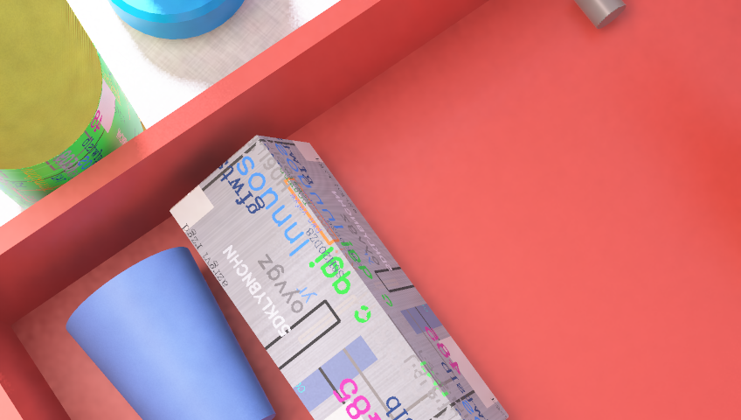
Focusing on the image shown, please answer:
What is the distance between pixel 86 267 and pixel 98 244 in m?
0.03

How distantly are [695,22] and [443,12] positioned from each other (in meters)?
0.17

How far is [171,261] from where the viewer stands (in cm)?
66.6

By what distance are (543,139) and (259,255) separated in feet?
0.68

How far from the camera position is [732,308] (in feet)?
2.38

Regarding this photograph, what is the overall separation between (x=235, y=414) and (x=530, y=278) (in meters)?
0.20

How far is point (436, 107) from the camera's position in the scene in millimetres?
757

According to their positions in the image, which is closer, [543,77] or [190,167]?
[190,167]

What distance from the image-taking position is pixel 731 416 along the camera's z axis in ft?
2.34

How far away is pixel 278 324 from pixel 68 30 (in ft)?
0.65

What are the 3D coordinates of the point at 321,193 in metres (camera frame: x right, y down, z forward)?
(-0.028, -0.009, 0.676)

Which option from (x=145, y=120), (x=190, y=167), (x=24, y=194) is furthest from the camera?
(x=145, y=120)

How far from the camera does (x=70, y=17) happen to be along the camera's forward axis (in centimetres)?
54.3

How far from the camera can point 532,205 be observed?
74.2 cm

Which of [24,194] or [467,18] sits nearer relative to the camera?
[24,194]

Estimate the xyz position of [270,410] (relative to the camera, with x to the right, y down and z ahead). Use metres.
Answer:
(-0.055, 0.110, 0.664)

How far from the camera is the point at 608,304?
2.388 feet

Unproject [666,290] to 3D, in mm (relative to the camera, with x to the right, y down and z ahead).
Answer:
(179, 48, 730)

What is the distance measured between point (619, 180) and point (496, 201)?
0.254 ft

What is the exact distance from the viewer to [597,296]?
2.391ft

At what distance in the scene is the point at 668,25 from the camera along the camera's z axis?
2.522 feet

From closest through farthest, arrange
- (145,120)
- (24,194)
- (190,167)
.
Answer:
(24,194), (190,167), (145,120)

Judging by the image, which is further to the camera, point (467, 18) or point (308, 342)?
point (467, 18)
